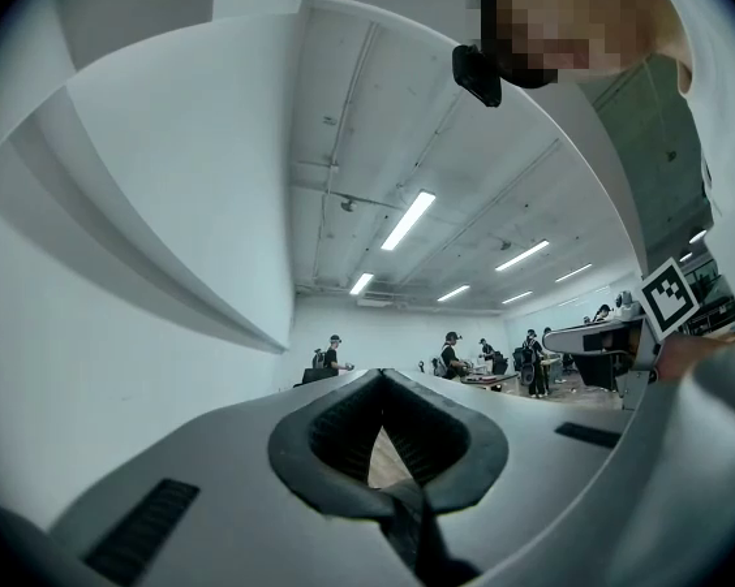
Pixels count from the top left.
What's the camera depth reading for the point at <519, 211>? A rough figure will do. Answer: Measured from the camera, the point at <519, 211> is 3.1 meters away.
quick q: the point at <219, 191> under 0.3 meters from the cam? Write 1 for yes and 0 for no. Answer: 0
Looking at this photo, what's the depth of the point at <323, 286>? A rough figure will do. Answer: The camera sees the point at <323, 286> at a depth of 5.7 meters.
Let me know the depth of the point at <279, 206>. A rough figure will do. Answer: The point at <279, 206> has a depth from the camera of 1.9 meters.
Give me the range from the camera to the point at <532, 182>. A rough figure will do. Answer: In this image, the depth of the point at <532, 182> is roughly 2.4 meters.
